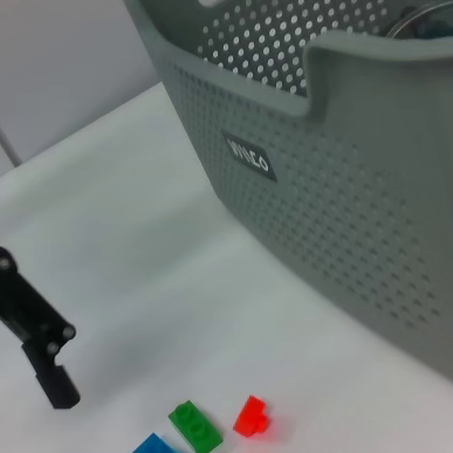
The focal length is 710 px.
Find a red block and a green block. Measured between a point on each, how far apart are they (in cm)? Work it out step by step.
Red block: at (252, 421), depth: about 36.8 cm
Green block: at (186, 418), depth: about 38.8 cm
Offset in the image plane: about 3.3 cm
Depth offset = 38.8 - 36.8 = 2.0 cm
Distance = sqrt(offset in the image plane^2 + depth offset^2) = sqrt(3.3^2 + 2.0^2) = 3.9 cm
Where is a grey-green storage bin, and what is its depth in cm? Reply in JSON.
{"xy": [386, 141], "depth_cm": 25.9}
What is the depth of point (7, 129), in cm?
77.5
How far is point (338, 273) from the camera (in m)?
0.375
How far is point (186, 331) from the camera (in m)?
0.460
